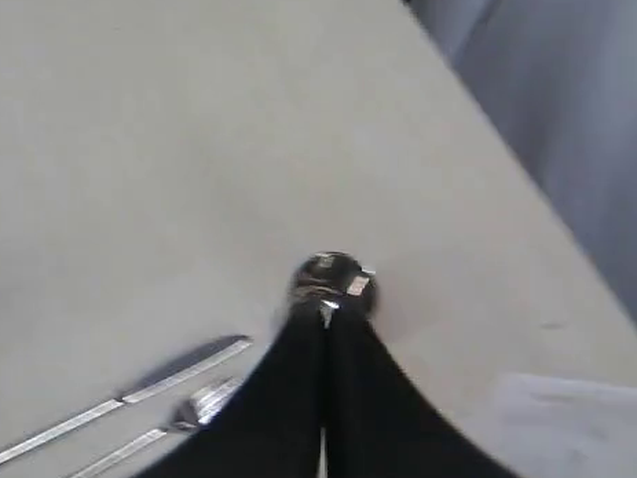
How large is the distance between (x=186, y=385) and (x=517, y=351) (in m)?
0.279

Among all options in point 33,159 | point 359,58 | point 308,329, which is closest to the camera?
point 308,329

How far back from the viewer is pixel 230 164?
61.6cm

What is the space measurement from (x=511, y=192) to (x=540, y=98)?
1.450 ft

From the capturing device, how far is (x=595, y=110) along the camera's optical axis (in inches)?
37.24

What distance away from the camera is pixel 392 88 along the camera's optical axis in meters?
0.688

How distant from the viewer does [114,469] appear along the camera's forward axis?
494 mm

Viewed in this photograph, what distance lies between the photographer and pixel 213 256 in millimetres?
575

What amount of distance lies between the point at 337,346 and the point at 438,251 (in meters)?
0.528

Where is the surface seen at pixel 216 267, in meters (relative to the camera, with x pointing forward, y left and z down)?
(0.571, 0.085, 0.024)

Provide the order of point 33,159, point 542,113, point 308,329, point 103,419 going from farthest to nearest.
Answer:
point 542,113 > point 33,159 > point 103,419 > point 308,329

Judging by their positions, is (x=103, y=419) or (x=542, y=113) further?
(x=542, y=113)

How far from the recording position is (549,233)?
2.130ft

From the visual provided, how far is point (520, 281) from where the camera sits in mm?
622

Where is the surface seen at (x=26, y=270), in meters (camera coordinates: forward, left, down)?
(0.541, 0.231, 0.025)

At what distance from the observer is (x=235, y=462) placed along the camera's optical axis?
2.75 inches

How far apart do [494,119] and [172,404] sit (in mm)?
827

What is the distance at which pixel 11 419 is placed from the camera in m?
0.495

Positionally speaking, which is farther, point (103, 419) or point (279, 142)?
point (279, 142)

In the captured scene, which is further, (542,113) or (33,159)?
(542,113)

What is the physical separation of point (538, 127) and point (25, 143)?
77.3 cm

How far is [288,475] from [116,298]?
504 mm

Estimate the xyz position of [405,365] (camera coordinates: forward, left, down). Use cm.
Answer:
(56.9, -7.1, 10.3)
